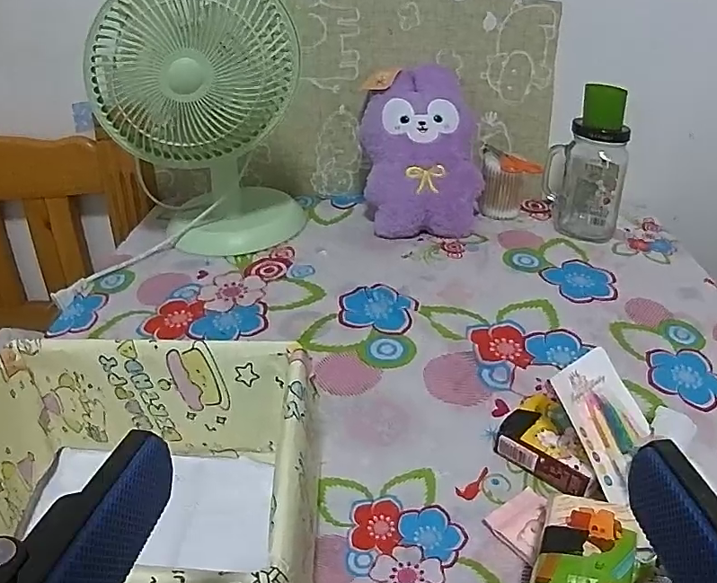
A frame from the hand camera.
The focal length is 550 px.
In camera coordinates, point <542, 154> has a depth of 72.5 cm.
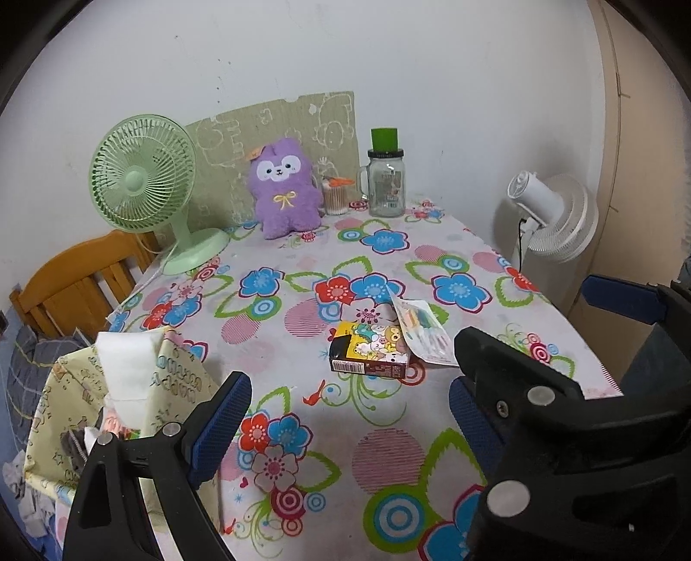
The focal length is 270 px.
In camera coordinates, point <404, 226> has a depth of 49.3 cm.
